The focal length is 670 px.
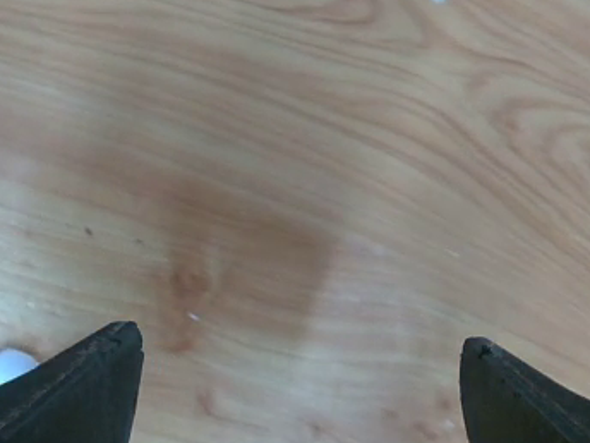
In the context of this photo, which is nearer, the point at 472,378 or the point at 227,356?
the point at 472,378

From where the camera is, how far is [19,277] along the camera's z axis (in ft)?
0.601

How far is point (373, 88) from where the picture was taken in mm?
202

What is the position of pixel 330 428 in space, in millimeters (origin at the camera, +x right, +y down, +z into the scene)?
(11, 65, 208)

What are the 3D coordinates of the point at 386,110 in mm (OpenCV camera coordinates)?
(28, -33, 204)

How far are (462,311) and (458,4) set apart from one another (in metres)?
0.095

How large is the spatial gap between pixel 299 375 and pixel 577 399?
0.366ft

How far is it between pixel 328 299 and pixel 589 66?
113 mm

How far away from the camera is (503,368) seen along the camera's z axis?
0.119 metres

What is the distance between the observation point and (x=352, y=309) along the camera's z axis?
20.6cm

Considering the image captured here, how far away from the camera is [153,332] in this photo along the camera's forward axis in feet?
0.633

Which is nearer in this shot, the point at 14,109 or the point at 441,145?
the point at 14,109

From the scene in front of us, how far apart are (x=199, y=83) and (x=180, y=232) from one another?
42 mm

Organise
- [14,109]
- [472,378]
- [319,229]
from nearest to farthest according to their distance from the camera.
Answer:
[472,378] → [14,109] → [319,229]

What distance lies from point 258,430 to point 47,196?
0.303ft

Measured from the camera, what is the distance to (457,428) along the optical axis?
0.715ft

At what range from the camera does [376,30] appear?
7.92 inches

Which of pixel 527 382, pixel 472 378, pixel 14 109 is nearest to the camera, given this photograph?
pixel 527 382

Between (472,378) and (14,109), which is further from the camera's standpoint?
(14,109)

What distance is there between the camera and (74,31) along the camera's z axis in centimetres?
18.2

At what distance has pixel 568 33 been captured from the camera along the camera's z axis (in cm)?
21.6

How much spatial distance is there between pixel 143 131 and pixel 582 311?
155 mm

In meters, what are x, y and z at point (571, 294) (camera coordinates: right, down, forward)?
(0.093, 0.025, 0.224)
